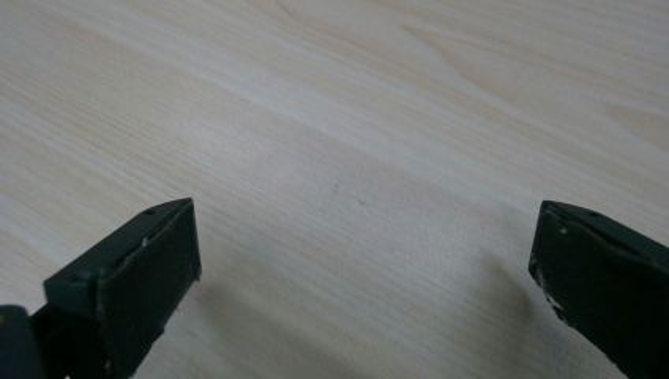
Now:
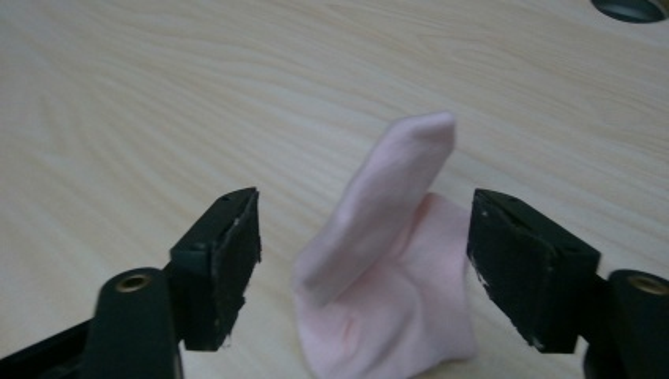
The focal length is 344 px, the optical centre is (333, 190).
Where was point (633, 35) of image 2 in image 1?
out of view
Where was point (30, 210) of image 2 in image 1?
out of view
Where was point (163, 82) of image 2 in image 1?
out of view
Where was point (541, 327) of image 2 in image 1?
on the gripper
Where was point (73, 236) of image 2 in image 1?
out of view
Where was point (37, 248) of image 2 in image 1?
out of view
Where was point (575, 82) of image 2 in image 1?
out of view
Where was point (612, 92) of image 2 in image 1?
out of view
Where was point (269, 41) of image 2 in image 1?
out of view
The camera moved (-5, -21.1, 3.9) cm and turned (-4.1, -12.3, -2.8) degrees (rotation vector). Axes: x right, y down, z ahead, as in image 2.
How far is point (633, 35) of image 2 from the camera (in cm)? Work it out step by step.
Same point in image 1: out of view, so can't triangulate
Depth by eye: about 19.3 cm
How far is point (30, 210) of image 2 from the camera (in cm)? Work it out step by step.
Same point in image 1: out of view, so can't triangulate
Depth by eye: about 21.3 cm
